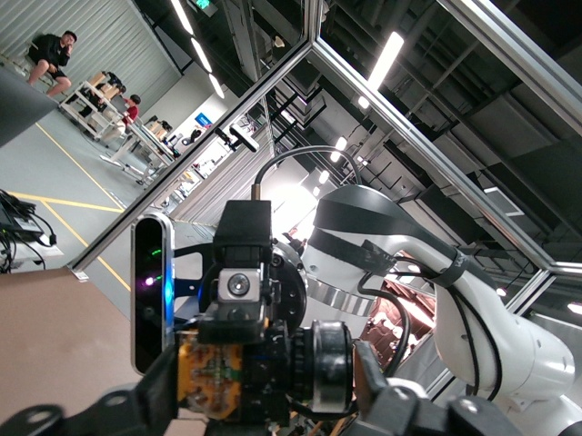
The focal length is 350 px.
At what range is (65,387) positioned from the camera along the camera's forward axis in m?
0.787

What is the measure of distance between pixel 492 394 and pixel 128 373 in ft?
3.040

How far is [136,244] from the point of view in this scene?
7.69 inches

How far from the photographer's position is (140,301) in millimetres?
189

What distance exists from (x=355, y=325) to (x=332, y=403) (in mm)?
257

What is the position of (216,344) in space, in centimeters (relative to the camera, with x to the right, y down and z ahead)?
(-2.8, 4.5, 12.8)

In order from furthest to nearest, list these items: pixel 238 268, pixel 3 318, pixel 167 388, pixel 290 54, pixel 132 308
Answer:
pixel 290 54
pixel 3 318
pixel 132 308
pixel 238 268
pixel 167 388

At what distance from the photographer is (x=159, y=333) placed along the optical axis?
0.608ft

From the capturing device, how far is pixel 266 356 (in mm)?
133

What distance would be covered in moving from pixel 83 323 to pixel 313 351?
1.082 m

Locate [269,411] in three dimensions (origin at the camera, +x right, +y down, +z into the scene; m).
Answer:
(-0.009, 0.071, 0.131)

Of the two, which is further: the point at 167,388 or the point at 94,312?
the point at 94,312

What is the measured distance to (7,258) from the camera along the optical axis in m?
0.958

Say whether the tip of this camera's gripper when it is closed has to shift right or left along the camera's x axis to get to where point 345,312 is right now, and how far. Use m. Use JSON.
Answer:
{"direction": "right", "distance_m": 0.065}

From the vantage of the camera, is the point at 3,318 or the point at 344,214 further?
the point at 3,318

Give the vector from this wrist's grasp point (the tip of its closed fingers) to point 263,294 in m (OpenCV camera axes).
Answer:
(-0.003, -0.030, -0.010)

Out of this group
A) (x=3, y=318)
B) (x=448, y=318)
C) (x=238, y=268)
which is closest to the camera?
(x=238, y=268)

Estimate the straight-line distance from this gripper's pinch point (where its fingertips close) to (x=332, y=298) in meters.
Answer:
0.216

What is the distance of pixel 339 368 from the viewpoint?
0.135 m

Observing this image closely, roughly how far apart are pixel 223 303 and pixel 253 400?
37 mm

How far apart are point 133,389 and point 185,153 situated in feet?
3.789

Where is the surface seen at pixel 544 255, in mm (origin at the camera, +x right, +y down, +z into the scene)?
(909, 122, 1268)

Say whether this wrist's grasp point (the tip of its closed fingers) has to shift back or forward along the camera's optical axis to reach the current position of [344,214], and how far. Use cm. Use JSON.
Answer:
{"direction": "forward", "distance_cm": 21.7}

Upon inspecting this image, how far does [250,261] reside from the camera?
0.153 m

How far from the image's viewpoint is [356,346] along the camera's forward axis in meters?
0.144

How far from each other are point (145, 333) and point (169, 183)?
3.552ft
